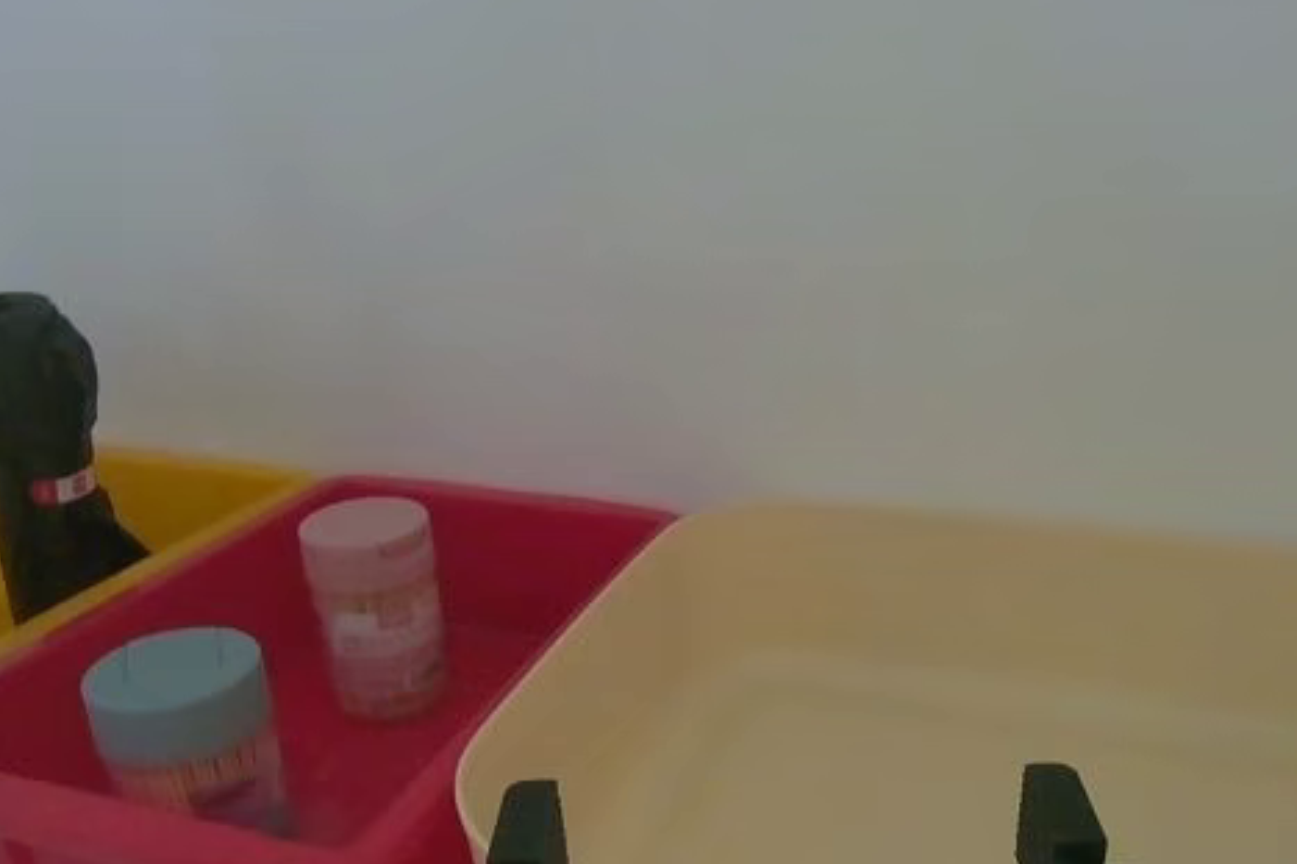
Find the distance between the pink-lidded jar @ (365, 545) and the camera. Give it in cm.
41.2 cm
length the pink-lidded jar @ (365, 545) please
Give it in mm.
90 mm
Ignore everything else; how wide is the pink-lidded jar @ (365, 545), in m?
0.045 m
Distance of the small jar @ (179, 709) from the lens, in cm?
30.8 cm
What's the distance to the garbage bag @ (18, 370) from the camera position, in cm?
41.4 cm
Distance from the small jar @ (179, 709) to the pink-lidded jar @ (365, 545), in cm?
11.6 cm
